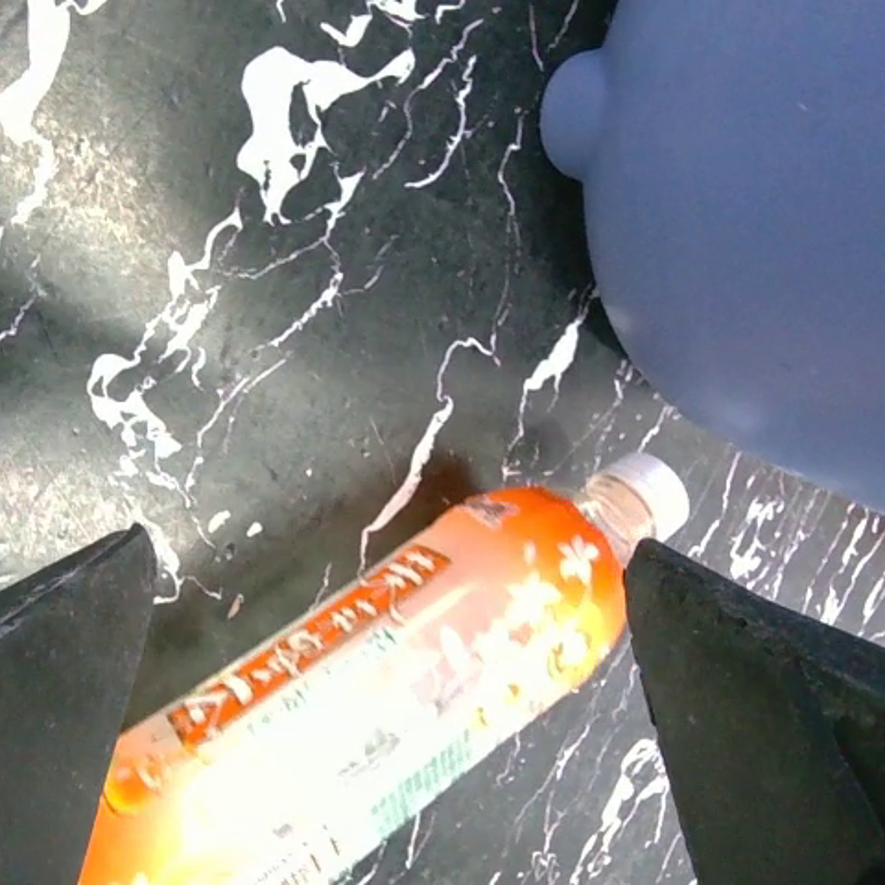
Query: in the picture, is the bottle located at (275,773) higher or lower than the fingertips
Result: Lower
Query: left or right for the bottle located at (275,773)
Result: Left
